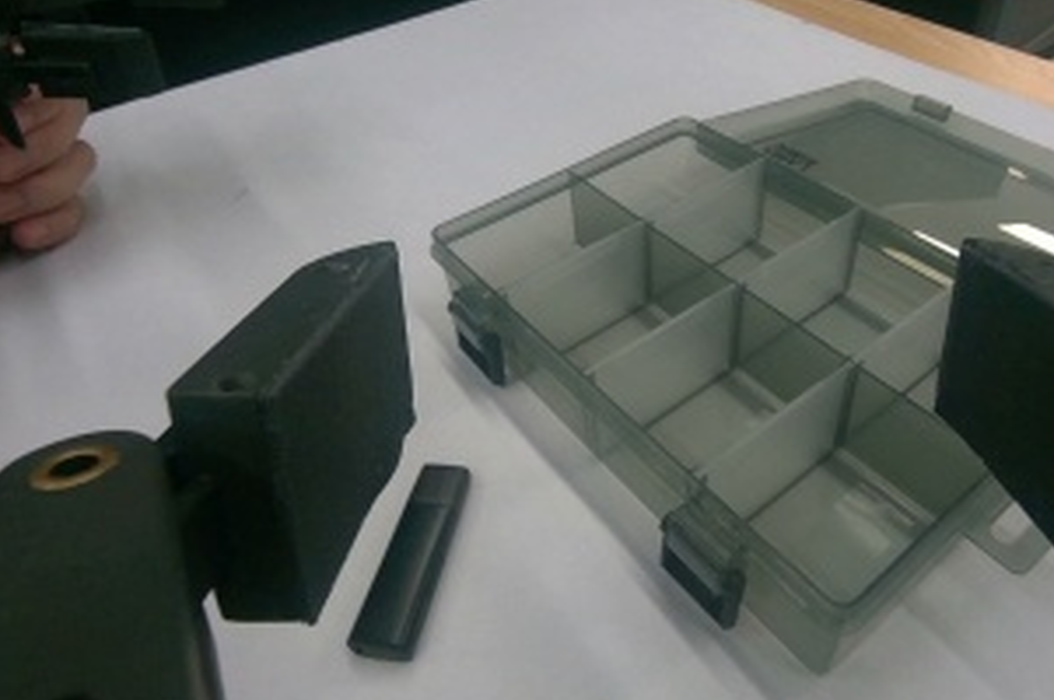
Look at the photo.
Edge to edge, how wide is the stick at (407, 561)? Don't use digits. Two centimetres.
i need the depth for the stick at (407, 561)
Don't use digits. Twenty-two centimetres.
Can u tell how long the stick at (407, 561) is
Don't use digits. Six centimetres.
